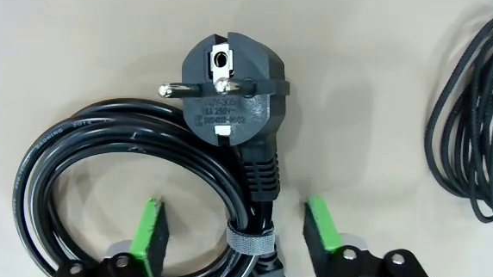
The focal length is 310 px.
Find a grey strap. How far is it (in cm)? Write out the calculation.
Pixel: (249, 243)
Endpoints: (226, 241), (274, 242)
Span in pixels = √((274 − 226)² + (242 − 241)²) = 48 px
Actual span ≈ 2.2 cm
Distance from the camera = focal length × actual span ÷ span in pixels = 310 × 2.2 ÷ 48 = 14.2 cm
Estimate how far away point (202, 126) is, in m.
0.104
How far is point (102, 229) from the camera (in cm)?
15.0
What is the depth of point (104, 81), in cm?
12.7
